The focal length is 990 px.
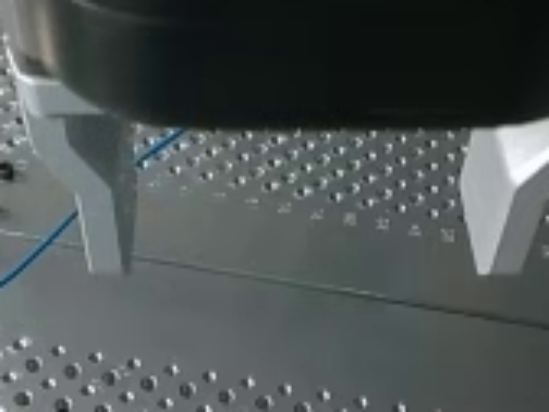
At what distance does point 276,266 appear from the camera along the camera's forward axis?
56.5 centimetres

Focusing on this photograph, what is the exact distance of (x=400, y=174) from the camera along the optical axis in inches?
24.75

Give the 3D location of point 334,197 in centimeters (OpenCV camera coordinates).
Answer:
(3.7, -0.5, 60.7)

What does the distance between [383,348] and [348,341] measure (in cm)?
2.0

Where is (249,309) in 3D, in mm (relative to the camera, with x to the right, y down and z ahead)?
(-13, 57, 543)

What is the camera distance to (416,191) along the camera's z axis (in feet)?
2.036

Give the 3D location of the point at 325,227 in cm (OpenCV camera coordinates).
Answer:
(3.0, 1.3, 59.1)

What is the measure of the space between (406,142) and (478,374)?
0.173 metres

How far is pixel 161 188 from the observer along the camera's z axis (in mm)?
590

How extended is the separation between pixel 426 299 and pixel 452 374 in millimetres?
49

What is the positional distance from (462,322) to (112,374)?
197 millimetres

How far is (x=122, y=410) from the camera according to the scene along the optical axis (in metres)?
0.491

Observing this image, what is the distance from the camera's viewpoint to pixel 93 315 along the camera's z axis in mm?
524

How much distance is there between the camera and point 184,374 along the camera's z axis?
510 millimetres

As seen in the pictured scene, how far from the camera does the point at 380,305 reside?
0.558 metres

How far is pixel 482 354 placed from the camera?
548mm

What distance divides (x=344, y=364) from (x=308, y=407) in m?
0.034
